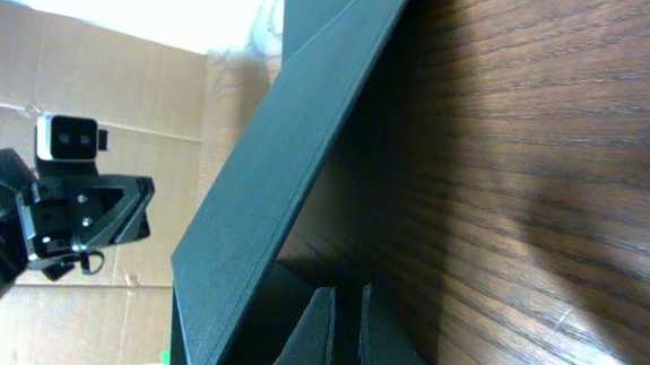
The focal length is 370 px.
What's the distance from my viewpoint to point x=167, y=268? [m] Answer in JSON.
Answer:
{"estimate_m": 0.946}
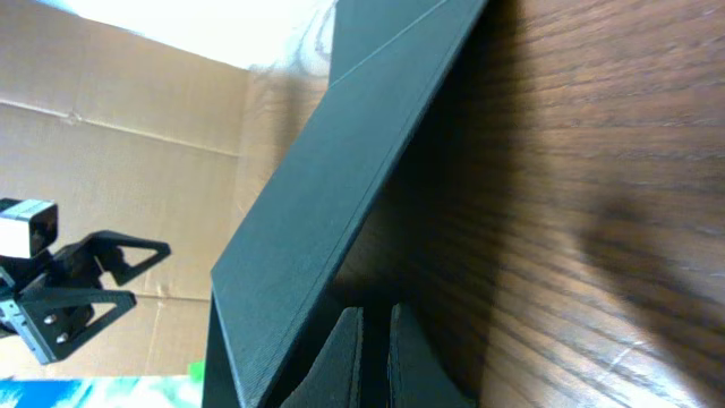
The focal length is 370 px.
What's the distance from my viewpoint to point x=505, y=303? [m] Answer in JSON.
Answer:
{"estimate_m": 0.125}
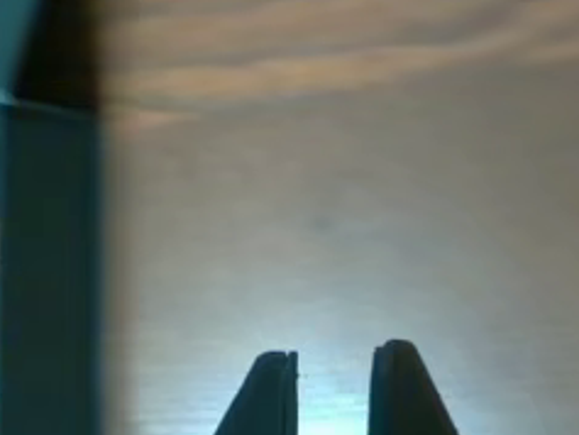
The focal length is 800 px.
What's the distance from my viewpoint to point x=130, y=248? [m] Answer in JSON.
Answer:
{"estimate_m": 0.370}
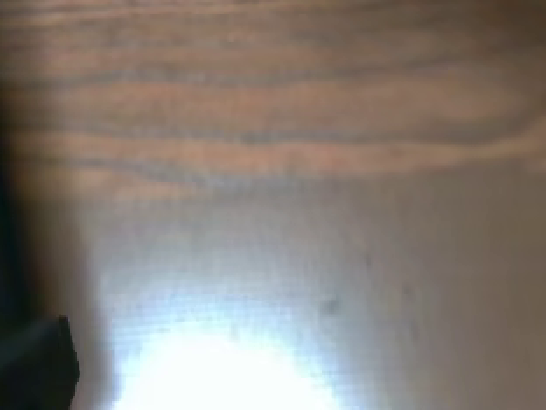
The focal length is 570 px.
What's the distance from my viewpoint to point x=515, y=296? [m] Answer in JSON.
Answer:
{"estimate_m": 0.250}
